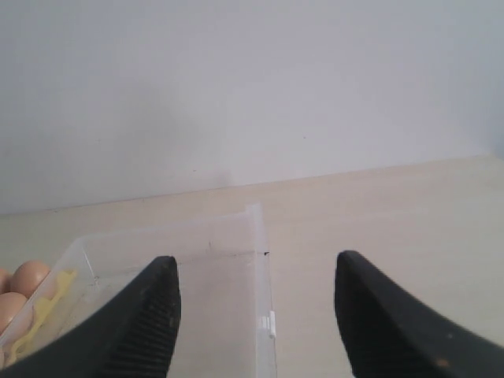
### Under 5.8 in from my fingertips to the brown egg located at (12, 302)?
No

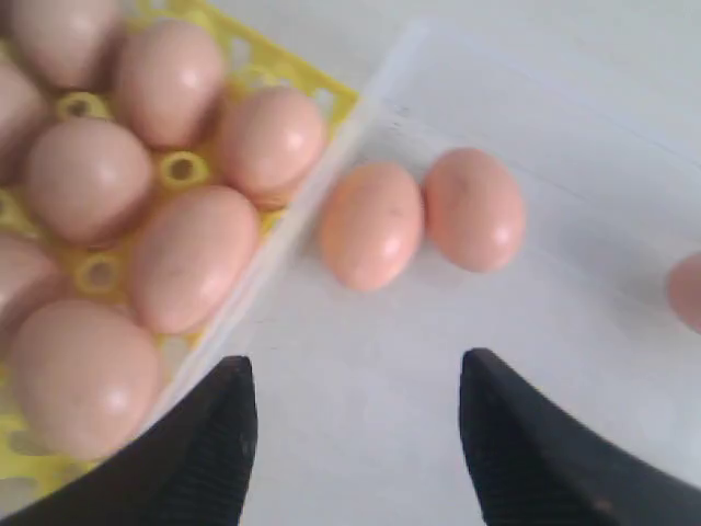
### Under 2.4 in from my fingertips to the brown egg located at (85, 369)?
No

